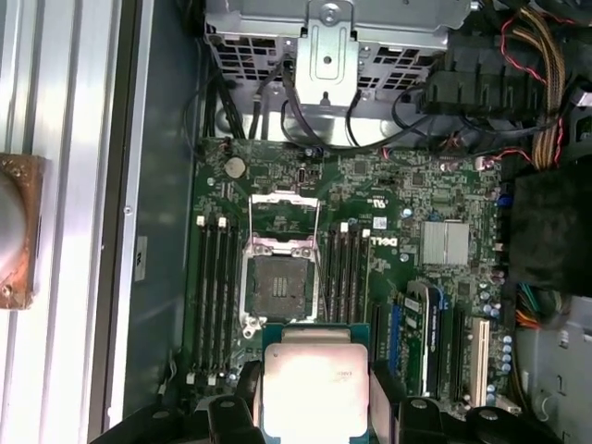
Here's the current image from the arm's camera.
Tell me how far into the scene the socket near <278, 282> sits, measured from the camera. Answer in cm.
35.7 centimetres
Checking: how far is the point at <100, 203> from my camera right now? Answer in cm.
38.1 centimetres
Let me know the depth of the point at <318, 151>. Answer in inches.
14.1 inches
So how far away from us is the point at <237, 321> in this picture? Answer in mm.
356 millimetres
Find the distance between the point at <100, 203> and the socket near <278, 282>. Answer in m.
0.205 metres
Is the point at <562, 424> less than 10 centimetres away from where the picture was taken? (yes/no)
no
